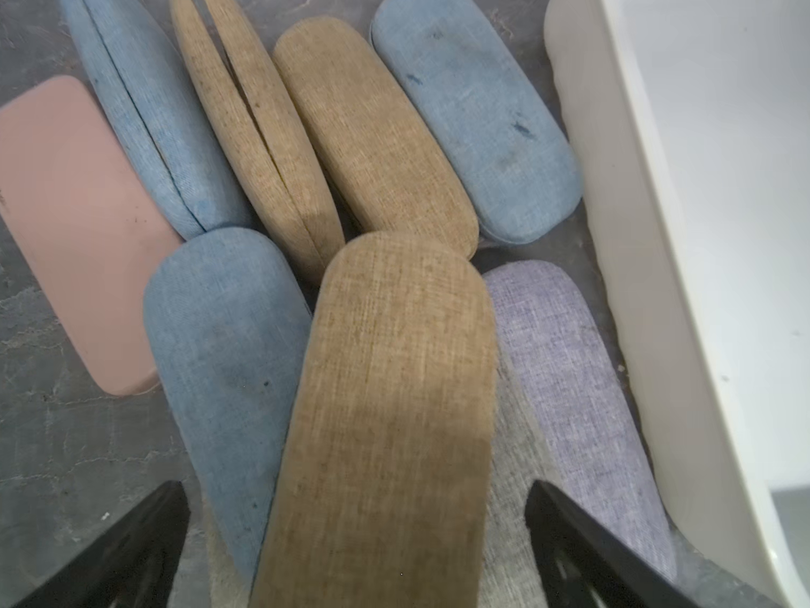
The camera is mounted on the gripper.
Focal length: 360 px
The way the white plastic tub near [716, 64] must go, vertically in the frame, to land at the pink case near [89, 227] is down.
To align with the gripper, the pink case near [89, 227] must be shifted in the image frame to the right.
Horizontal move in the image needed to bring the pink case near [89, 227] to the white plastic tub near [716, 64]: right.
